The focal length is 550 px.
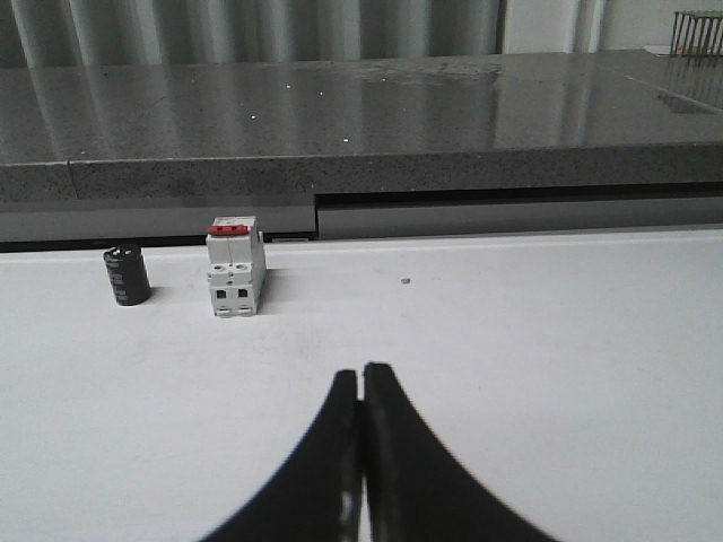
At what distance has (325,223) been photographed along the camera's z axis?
57.8cm

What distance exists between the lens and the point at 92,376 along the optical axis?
40.2 cm

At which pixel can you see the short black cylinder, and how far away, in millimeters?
[129, 274], 472 millimeters

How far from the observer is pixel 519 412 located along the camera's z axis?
36.0cm

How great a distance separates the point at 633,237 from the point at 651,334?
0.571 ft

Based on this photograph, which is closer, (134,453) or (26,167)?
(134,453)

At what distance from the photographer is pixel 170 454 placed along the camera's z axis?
0.336 m

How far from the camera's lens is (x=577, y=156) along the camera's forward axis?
53.4cm

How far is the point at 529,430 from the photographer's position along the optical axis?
1.134ft

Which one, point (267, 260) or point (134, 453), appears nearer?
point (134, 453)

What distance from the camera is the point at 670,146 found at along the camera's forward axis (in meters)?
0.532

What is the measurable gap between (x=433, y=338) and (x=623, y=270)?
210 mm

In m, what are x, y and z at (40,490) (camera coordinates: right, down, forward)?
(-0.179, 0.131, 0.315)

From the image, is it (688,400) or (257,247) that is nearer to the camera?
(688,400)

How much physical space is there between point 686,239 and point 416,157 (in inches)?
11.33

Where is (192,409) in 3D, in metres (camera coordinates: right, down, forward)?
(-0.109, 0.100, 0.370)

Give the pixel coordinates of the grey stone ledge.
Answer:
(339, 124)

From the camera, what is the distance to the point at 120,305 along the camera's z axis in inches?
19.10

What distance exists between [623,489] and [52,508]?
1.020ft
